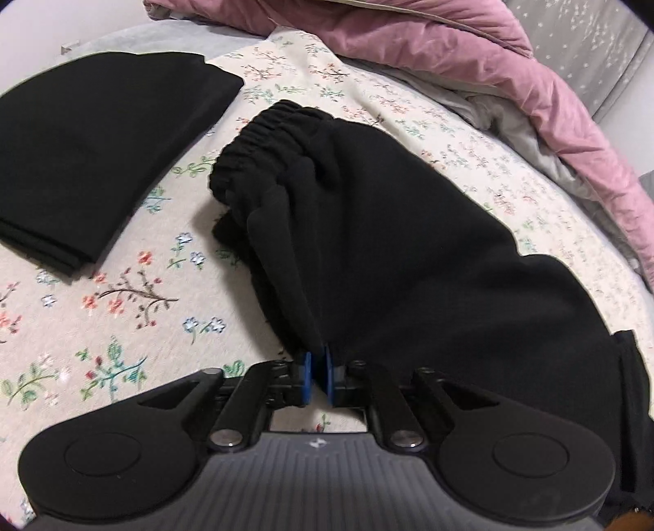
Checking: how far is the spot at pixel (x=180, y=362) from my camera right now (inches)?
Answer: 5.4 in or so.
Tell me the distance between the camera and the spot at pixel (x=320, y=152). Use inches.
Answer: The spot at pixel (x=320, y=152) sits about 6.5 in away.
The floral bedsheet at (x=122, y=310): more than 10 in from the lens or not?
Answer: no
